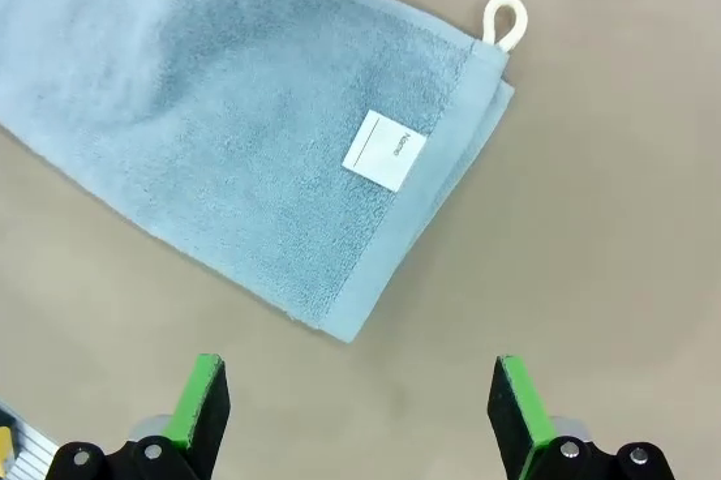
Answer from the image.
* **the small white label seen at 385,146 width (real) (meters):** 0.032
